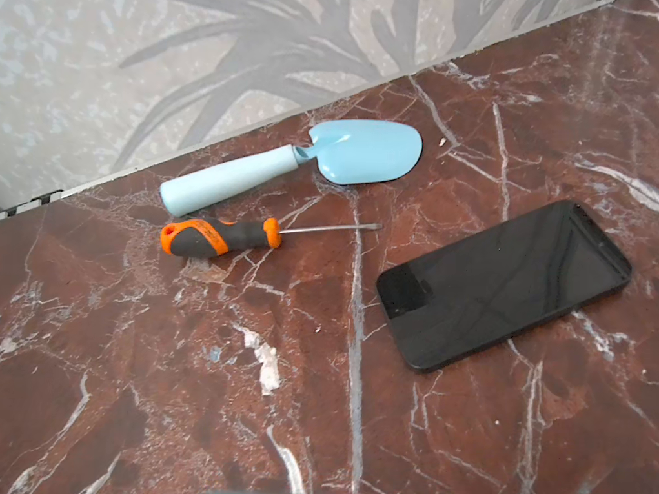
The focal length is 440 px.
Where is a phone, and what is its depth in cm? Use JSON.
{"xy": [504, 280], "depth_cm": 26.6}
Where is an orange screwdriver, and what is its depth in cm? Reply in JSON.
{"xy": [194, 237], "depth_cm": 29.5}
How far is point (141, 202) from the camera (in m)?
0.351
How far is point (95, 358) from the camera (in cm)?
27.8
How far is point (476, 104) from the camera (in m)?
0.373
